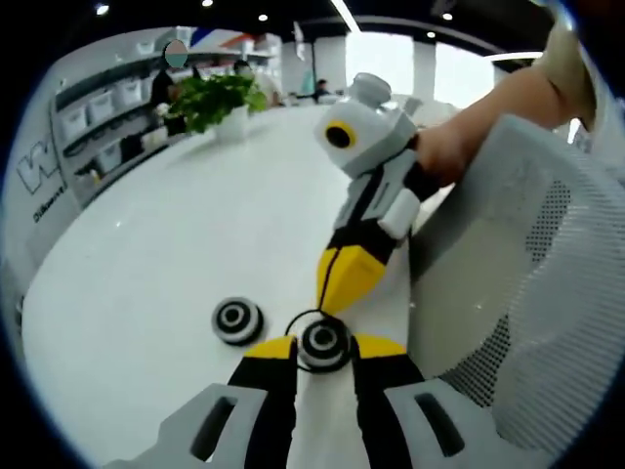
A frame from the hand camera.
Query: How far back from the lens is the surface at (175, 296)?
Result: roughly 18.5 cm
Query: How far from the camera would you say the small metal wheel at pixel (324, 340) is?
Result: roughly 13.7 cm
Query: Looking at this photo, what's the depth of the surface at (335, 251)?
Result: roughly 15.3 cm
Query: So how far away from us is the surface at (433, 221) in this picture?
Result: roughly 22.0 cm
